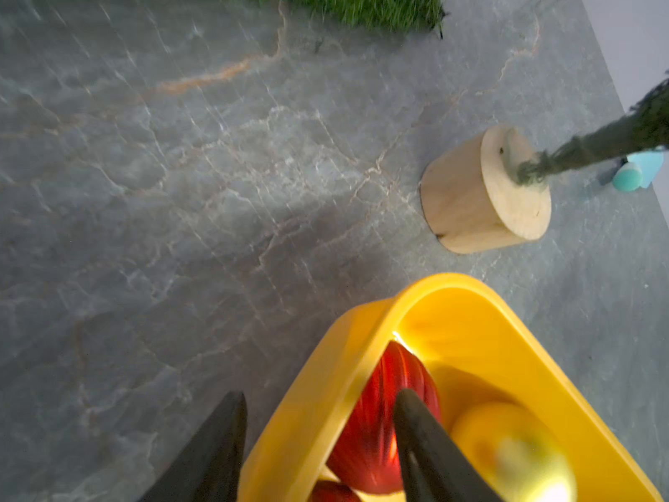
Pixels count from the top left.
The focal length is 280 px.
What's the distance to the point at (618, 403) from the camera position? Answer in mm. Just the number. 311
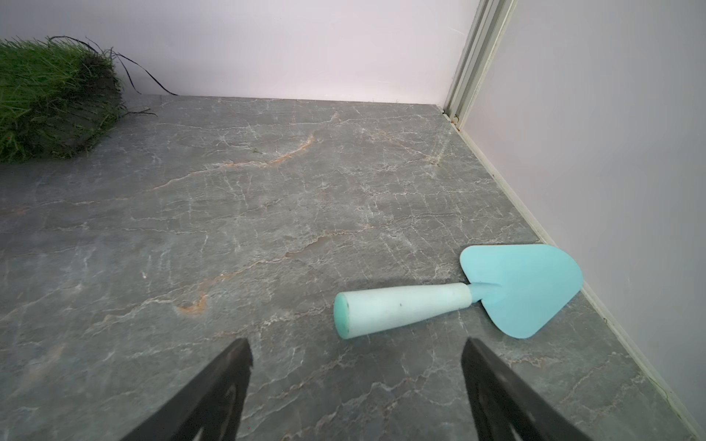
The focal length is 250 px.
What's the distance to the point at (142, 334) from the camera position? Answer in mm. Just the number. 156
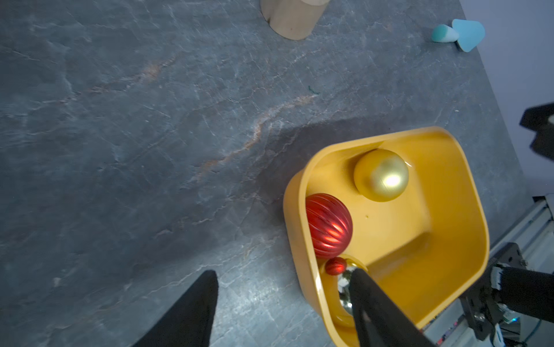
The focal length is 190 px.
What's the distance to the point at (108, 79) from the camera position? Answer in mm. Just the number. 171
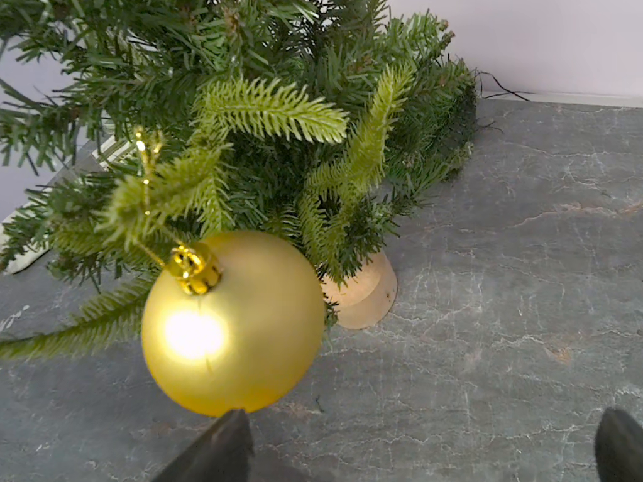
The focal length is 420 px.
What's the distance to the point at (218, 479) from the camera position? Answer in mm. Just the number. 100
